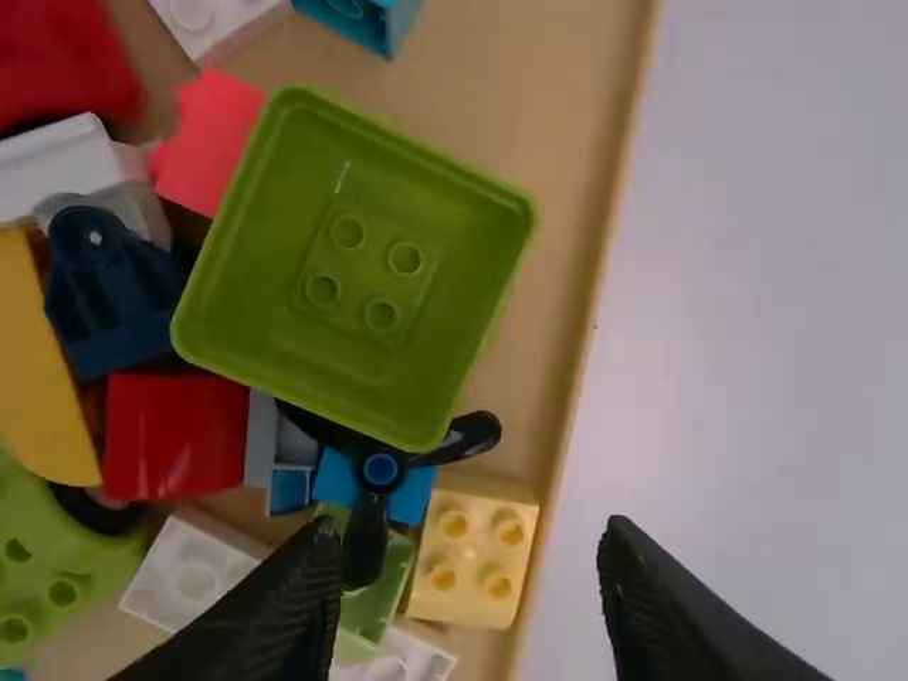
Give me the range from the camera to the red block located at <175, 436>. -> That's 0.141 m.
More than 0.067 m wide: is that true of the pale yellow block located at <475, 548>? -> nope
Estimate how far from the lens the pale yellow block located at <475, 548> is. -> Around 0.161 m.
